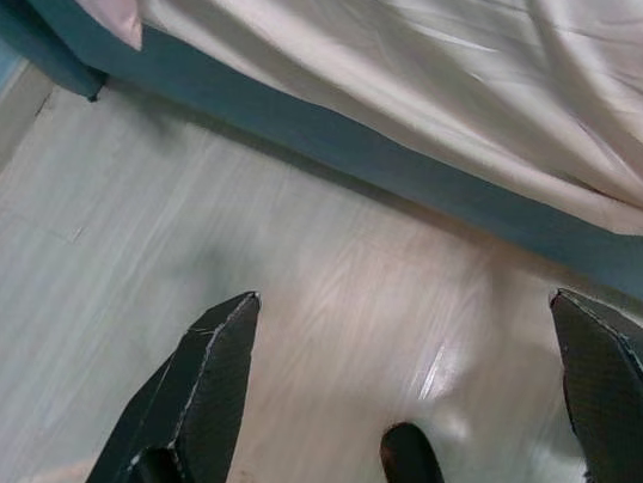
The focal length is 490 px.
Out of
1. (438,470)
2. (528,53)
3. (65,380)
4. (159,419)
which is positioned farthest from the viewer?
(65,380)

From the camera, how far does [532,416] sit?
2.038ft

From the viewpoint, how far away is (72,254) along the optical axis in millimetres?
737

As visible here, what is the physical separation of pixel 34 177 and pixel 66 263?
0.156 metres

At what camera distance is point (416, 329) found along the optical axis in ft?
2.167

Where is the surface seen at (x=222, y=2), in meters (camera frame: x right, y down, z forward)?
(-0.069, -0.167, 0.341)

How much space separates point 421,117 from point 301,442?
0.478 meters

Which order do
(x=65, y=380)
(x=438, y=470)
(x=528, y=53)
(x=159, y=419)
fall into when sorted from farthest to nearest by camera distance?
1. (x=65, y=380)
2. (x=438, y=470)
3. (x=528, y=53)
4. (x=159, y=419)

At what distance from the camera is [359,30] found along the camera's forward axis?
1.037 ft

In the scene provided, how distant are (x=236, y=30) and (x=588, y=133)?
25.6 cm

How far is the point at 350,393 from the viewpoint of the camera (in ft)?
2.139

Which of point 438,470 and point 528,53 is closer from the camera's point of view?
point 528,53

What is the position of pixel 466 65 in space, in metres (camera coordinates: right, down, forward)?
(0.091, -0.110, 0.296)

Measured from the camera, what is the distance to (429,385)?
2.109ft

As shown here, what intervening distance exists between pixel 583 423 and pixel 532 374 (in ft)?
2.000

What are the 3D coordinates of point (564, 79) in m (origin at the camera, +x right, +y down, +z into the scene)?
(0.142, -0.095, 0.273)

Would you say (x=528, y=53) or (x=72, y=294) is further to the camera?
(x=72, y=294)

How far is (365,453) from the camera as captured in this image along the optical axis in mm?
636

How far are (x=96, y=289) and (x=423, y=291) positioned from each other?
47.7 centimetres

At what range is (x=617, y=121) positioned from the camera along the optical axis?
27.8cm

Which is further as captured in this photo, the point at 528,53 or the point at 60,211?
the point at 60,211

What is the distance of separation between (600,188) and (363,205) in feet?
1.280

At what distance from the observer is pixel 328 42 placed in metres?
0.336
